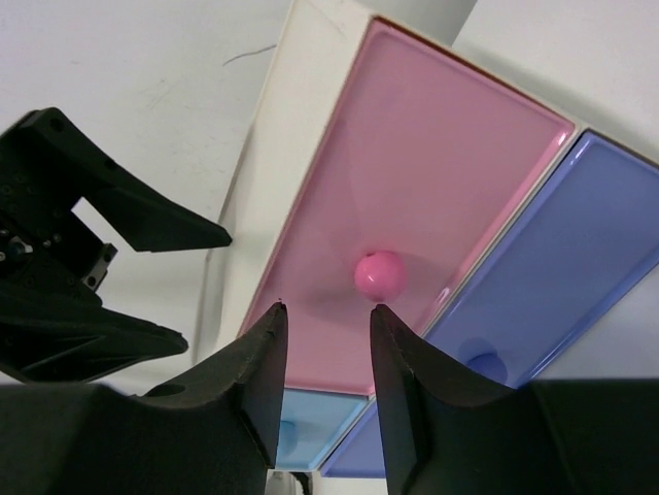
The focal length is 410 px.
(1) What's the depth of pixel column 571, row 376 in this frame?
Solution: Looks like 19.7 cm.
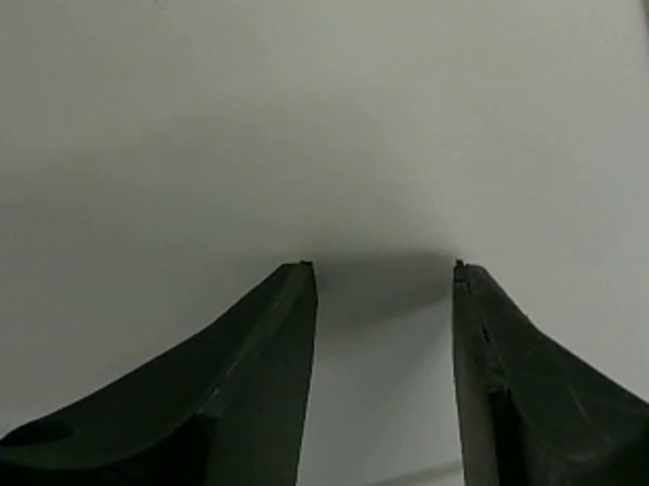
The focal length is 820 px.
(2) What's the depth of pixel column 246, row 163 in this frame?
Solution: Looks like 14.2 cm.
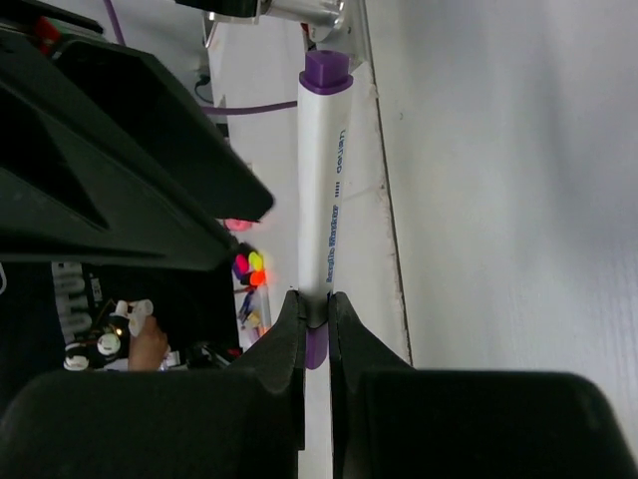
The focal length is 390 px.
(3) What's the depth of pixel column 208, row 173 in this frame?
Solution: Looks like 16.4 cm.
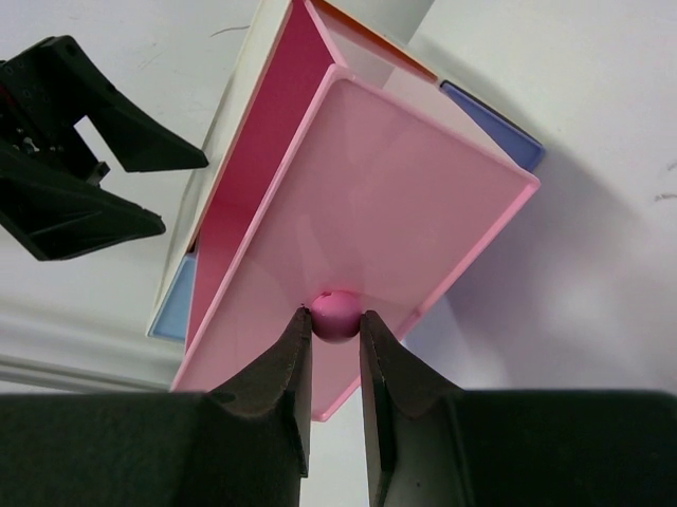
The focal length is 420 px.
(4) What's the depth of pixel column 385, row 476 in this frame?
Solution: Looks like 5.9 cm.
